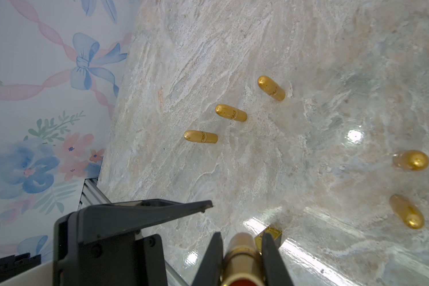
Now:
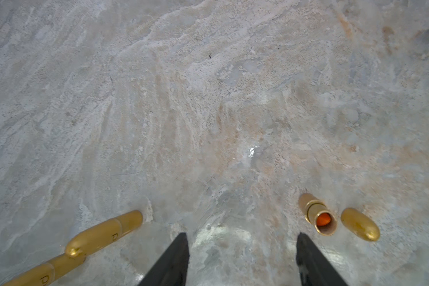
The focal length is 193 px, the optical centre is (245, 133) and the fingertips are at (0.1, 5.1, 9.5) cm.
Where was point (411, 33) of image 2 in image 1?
out of view
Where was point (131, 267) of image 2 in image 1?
[274, 125]
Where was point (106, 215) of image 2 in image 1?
[260, 92]
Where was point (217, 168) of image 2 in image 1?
[348, 57]
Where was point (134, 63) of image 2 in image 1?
out of view
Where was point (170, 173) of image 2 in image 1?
[308, 64]
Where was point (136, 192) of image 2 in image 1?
[282, 78]
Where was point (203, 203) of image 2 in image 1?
[332, 84]
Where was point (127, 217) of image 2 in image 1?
[274, 94]
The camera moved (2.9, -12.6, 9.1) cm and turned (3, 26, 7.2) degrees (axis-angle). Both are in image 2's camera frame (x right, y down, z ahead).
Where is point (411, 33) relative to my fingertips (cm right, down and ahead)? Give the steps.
Match in image 1: out of view, so can't triangulate
Estimated depth ≈ 20.9 cm
Right of the camera ≈ 18.2 cm
Down from the camera ≈ -10.1 cm
From the fingertips = (right, down, depth) − fingertips = (18.2, -10.1, 20.9) − (0.1, 5.1, 9.5) = (18.1, -15.2, 11.4) cm
Would the fingertips close on that exact spot? no
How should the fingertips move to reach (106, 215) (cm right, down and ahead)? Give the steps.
Match in image 1: (260, 92)
Lens distortion: small, but non-square pixels can throw off triangulation
Estimated depth ≈ 21.4 cm
Right of the camera ≈ -15.4 cm
Down from the camera ≈ 8.5 cm
From the fingertips = (right, down, depth) − fingertips = (-15.4, 8.5, 21.4) − (0.1, 5.1, 9.5) = (-15.5, 3.4, 11.9) cm
Would the fingertips close on that exact spot? no
